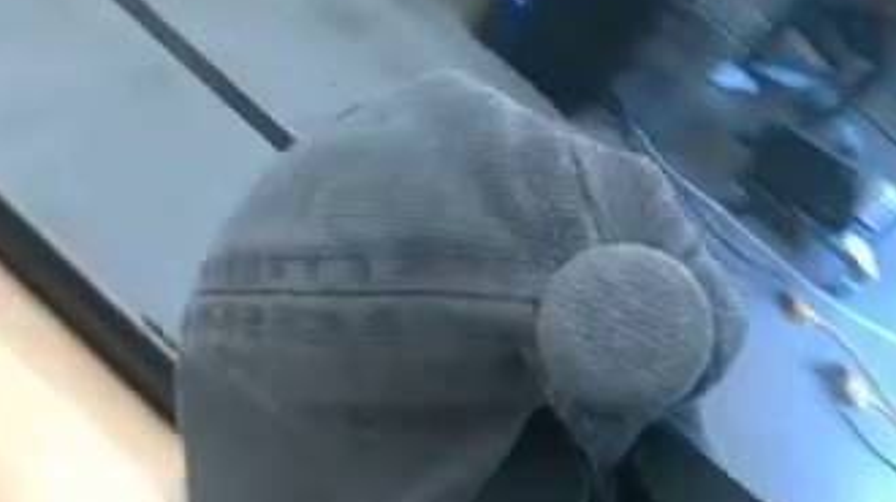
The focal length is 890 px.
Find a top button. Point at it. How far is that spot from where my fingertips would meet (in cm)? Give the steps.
Where the fingertips would meet: pixel (598, 465), depth ~ 10.9 cm
Top button: pixel (625, 329), depth ~ 9.4 cm
Ahead = object depth - fingertip depth = 9.4 - 10.9 = -1.5 cm
Right of the fingertips ~ 0.2 cm
Down from the fingertips ~ -1.7 cm
Distance = sqrt(ahead**2 + right**2 + down**2) = sqrt((-1.5)**2 + 0.2**2 + (-1.7)**2) = 2.3 cm
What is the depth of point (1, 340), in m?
0.45
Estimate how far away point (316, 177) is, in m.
0.12
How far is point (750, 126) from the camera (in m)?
3.15
